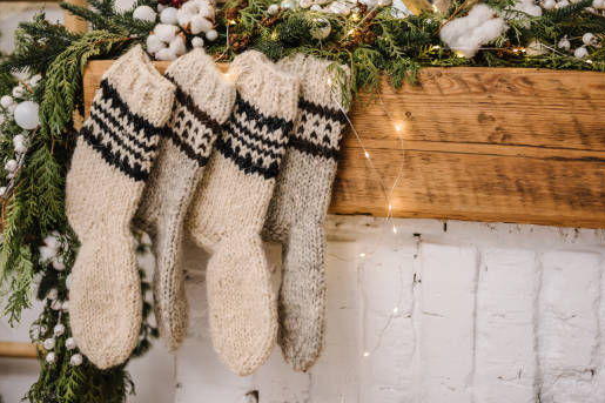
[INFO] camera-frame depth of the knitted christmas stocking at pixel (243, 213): 73.2 centimetres
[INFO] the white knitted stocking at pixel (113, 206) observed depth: 72.8 centimetres
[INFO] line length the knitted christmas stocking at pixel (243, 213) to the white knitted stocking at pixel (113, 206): 16.8 centimetres
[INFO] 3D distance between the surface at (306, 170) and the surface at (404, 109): 15.3 centimetres
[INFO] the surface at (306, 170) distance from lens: 74.6 centimetres
